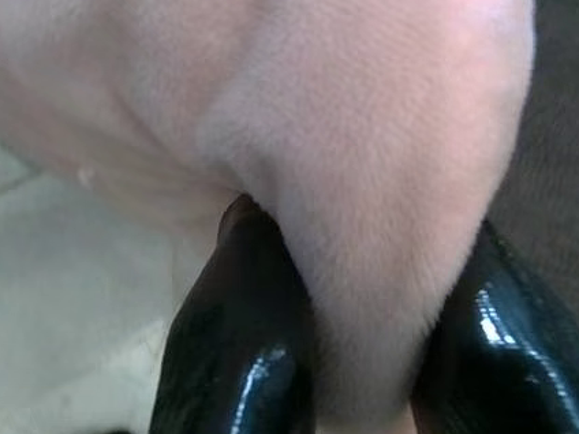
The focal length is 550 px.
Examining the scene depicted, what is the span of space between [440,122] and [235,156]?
23 mm

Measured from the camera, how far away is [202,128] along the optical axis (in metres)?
0.067

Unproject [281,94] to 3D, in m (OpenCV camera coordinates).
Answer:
(-0.001, -0.013, 0.059)

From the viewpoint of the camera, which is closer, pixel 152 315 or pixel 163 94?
pixel 163 94

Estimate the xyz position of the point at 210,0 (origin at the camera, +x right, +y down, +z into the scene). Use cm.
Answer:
(-0.9, -2.5, 6.2)

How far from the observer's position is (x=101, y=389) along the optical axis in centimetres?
62.7

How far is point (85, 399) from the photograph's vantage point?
62.2cm

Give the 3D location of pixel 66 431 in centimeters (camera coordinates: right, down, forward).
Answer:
(-25.2, 24.3, 61.1)

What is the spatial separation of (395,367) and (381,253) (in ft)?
0.050

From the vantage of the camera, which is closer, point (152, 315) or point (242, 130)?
point (242, 130)

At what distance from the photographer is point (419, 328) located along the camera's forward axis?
61 millimetres

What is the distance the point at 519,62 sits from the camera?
0.061 meters

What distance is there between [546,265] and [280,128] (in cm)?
29.3

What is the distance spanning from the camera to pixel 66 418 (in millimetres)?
614

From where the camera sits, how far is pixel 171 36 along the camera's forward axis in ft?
0.214

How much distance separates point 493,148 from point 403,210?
0.040 feet

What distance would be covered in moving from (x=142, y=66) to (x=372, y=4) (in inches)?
1.21

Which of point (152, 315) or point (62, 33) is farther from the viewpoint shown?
point (152, 315)

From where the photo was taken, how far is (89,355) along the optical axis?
25.01 inches

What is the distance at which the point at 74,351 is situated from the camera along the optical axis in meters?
0.634
